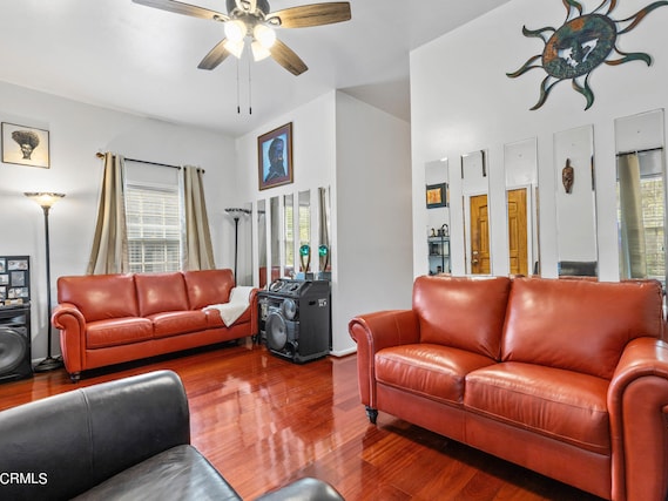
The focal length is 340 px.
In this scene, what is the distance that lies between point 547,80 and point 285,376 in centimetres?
309

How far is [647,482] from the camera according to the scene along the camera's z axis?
1370mm

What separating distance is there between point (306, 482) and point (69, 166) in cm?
436

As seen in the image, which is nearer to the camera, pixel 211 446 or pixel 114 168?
pixel 211 446

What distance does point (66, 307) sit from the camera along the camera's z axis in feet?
9.92

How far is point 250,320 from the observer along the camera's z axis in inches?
165

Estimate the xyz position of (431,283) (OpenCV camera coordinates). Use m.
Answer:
(0.72, 0.25, 2.60)

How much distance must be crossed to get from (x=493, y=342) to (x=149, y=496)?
1.96 metres

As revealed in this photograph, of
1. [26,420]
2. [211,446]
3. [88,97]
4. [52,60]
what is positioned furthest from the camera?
[88,97]

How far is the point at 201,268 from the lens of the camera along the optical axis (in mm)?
4631

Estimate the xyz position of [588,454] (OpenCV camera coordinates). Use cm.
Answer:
(107, 86, 149)

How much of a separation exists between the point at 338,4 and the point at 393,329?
197cm

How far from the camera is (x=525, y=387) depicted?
1.63m

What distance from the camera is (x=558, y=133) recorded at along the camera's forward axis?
233 cm

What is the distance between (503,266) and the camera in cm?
258

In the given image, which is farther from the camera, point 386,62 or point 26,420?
point 386,62

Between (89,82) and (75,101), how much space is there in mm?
602

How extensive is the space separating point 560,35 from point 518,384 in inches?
87.3

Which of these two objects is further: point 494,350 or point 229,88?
point 229,88

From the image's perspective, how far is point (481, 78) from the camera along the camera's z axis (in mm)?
2683

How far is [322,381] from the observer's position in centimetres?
303

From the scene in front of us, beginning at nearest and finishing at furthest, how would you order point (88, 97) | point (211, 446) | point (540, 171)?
point (211, 446) < point (540, 171) < point (88, 97)

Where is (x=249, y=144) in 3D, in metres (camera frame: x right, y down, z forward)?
(-1.27, -1.58, 5.04)
